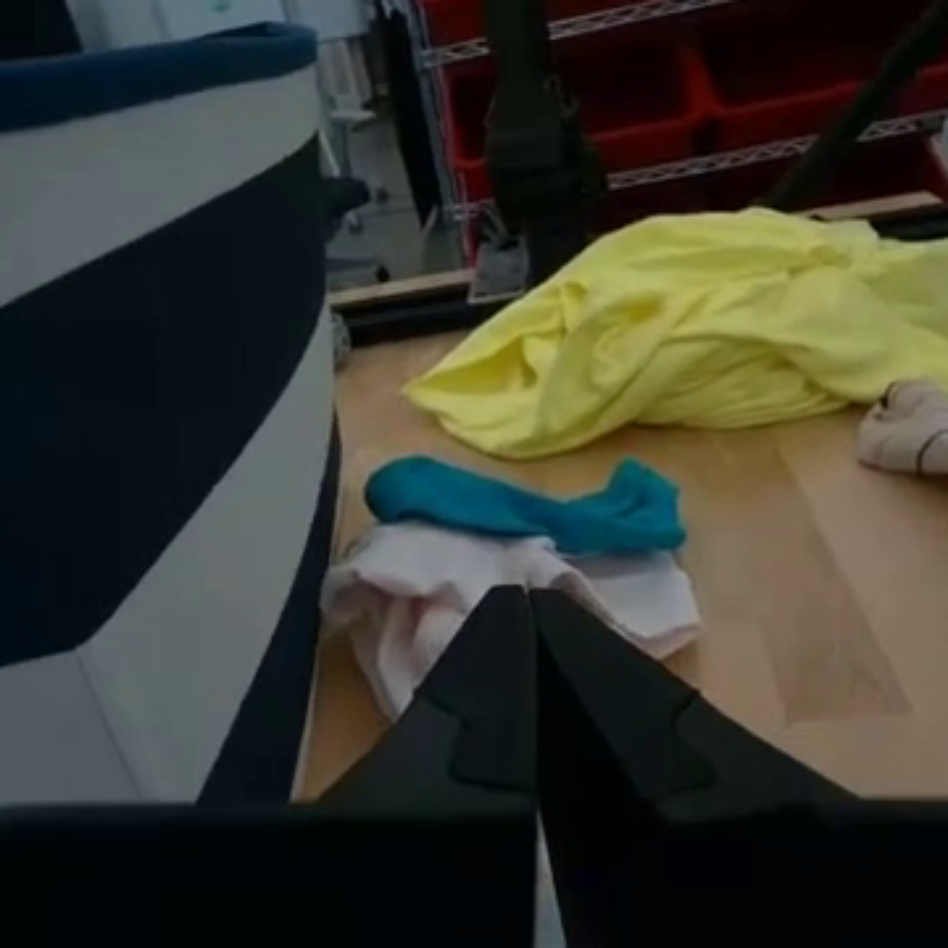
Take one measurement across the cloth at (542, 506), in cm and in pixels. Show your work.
Real span ≈ 14.7 cm
Edges: (367, 502), (675, 510)
Apparent span = √((675 - 367)² + (510 - 502)²) = 308 px
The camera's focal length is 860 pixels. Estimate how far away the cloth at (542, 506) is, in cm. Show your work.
Distance = focal length · real span / apparent span = 860 · 14.7 / 308 = 41.0 cm
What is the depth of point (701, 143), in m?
1.934
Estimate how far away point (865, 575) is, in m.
0.383
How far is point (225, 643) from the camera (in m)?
0.239
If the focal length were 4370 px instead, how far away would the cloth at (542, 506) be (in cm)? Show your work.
Distance = focal length · real span / apparent span = 4370 · 14.7 / 308 = 208.6 cm
